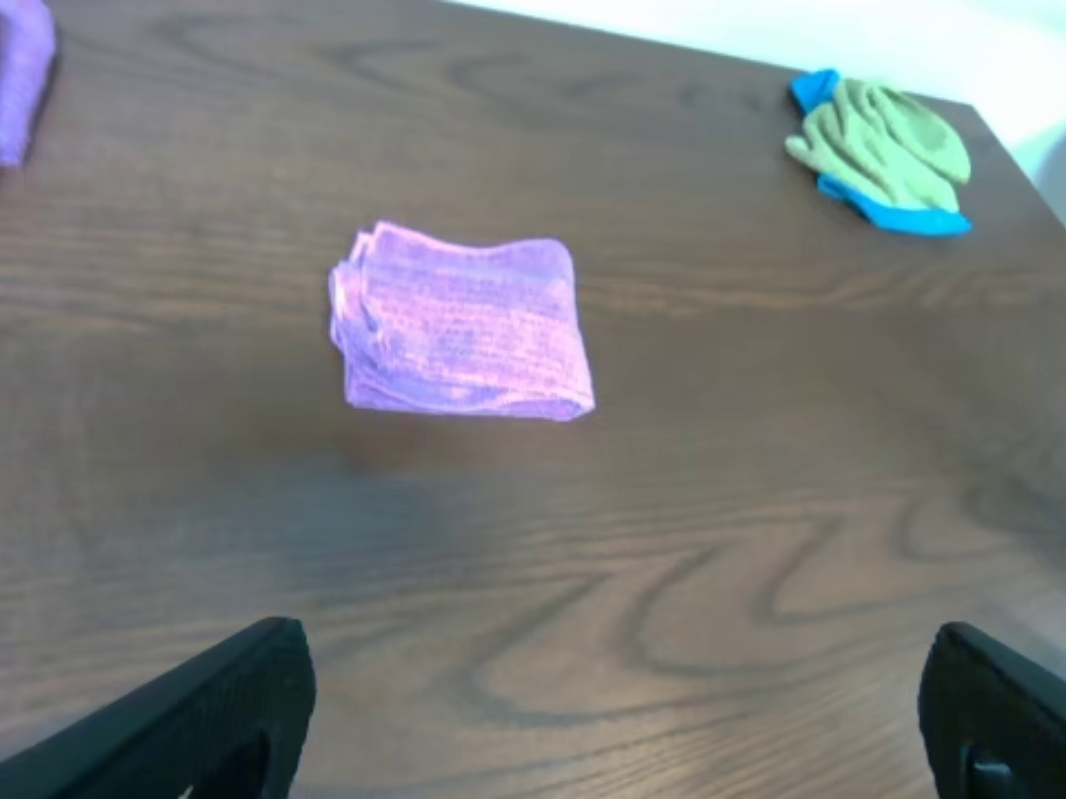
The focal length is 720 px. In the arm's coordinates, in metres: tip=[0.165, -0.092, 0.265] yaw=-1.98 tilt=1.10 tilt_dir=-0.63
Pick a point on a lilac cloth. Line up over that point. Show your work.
Lilac cloth: pixel (454, 331)
Going straight down, the gripper lands: below the image
Gap right in the image ≈ 0.005 m
Gap up in the image ≈ 0.234 m
Image right, in the arm's axes = (cos(yaw), sin(yaw)) = (cos(-1.98), sin(-1.98)) = (-0.398, -0.917)
Image up, in the arm's axes = (-sin(yaw), cos(yaw)) = (0.917, -0.398)
Move = gap right × image right + gap up × image up = 0.005 × (-0.398, -0.917) + 0.234 × (0.917, -0.398) = (0.213, -0.098) m
Target = tip + move = (0.165, -0.092) + (0.213, -0.098) = (0.378, -0.190) m
Distance to move = √(0.213² + (-0.098)²) = 0.234 m
Lined up already (within 0.02 m)? 0.234 ≥ 0.02, so no
